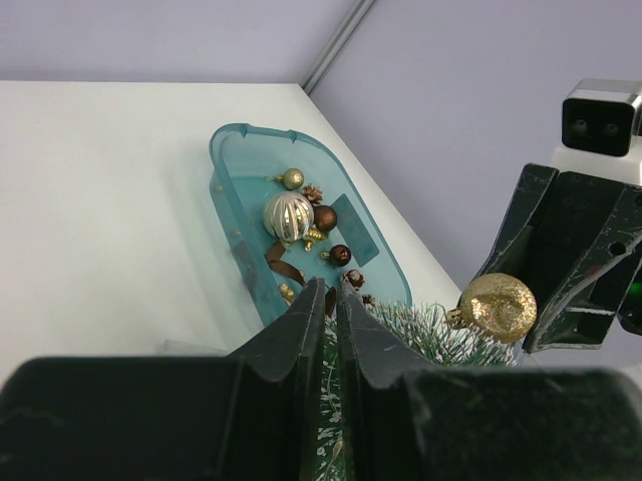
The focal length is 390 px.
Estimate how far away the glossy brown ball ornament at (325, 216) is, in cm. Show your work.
Actual size ~ 4.6 cm
Edges: (324, 205), (327, 232)
Apparent size = sqrt((327 - 324)**2 + (232 - 205)**2) = 27 px
Depth = focal length * actual size / apparent size = 390 * 4.6 / 27 = 66.4 cm
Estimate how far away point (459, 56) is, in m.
0.767
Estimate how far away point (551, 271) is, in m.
0.263
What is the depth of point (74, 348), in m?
0.377
